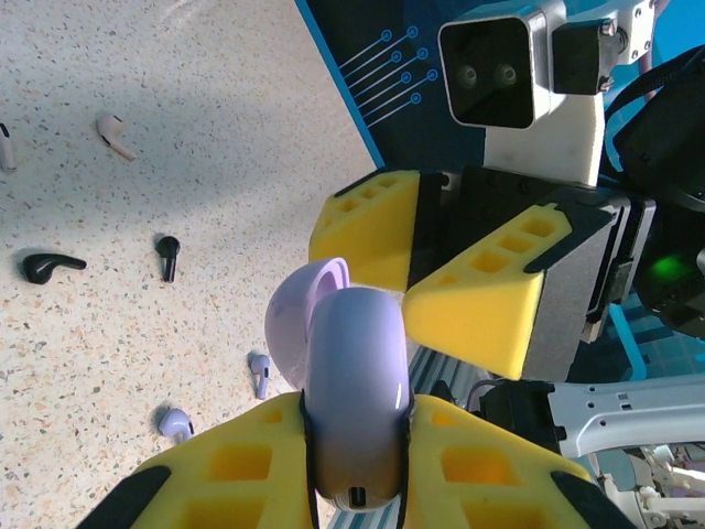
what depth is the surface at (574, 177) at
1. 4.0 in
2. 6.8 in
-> 2. 6.8 in
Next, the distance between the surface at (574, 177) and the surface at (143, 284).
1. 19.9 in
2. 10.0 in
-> 2. 10.0 in
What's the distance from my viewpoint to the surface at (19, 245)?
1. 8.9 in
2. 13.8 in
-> 1. 8.9 in
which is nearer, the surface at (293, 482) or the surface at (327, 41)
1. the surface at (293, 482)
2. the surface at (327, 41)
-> 1. the surface at (293, 482)
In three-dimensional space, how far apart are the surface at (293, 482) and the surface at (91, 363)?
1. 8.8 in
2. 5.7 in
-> 1. 8.8 in
